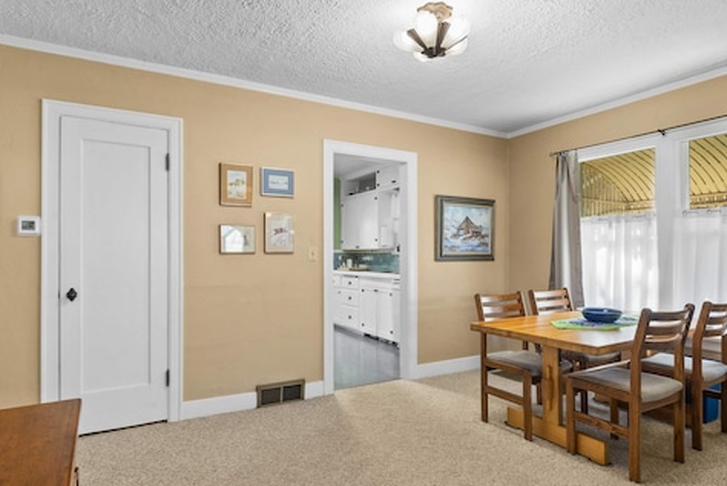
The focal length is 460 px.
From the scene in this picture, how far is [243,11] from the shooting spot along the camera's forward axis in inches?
99.6

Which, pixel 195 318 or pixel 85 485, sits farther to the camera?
pixel 195 318

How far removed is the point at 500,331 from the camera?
2907 mm

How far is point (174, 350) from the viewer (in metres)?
3.25

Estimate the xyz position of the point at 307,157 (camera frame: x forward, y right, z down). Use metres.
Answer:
(3.84, -0.47, -0.72)

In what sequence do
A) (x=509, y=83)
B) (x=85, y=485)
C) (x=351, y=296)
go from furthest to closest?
(x=351, y=296), (x=509, y=83), (x=85, y=485)

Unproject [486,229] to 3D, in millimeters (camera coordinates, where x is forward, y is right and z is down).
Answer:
(4850, 1322, -145)

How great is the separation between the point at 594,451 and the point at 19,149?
12.7ft

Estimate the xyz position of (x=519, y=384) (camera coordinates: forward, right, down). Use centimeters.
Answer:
(411, 142, 129)

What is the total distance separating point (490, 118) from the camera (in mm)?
4500

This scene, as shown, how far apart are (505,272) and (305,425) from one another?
2.84 metres

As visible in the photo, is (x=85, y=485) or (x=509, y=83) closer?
(x=85, y=485)

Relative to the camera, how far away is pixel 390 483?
2.34 meters

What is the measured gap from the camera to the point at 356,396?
3.79m

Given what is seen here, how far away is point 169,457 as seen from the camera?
8.78 ft

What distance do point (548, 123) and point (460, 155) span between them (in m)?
0.91

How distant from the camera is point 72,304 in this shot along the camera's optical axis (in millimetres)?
2976

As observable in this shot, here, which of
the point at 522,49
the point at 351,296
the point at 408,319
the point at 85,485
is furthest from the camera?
the point at 351,296

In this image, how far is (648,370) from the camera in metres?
2.94

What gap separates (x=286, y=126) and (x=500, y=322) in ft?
7.44

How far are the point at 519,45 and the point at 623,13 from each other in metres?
0.60

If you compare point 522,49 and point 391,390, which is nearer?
point 522,49

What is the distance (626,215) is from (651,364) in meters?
1.44
